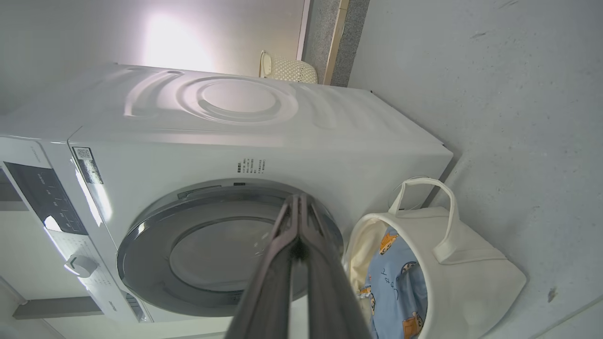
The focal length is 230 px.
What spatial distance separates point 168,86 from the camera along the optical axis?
1.601 ft

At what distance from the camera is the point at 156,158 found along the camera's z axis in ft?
1.195

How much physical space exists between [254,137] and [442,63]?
499 mm

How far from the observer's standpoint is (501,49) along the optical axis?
42.2 centimetres

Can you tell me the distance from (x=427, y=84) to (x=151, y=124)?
2.101ft

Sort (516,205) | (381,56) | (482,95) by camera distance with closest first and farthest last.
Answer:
(516,205) → (482,95) → (381,56)

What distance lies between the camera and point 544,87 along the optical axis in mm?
358

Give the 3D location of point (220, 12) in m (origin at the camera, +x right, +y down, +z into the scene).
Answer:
(-0.362, -0.719, 1.055)

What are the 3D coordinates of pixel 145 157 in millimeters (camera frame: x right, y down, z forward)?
(-240, -18, 359)

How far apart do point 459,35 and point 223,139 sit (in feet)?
1.851

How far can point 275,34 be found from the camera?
3.808ft

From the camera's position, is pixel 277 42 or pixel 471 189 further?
pixel 277 42

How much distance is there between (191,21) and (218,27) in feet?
0.393

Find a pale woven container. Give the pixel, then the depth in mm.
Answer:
[288,71], 988 mm

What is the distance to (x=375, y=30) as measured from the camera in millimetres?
833

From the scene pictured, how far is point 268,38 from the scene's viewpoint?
116.2 cm

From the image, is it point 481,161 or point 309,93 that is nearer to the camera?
point 481,161

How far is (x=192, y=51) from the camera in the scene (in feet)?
3.645
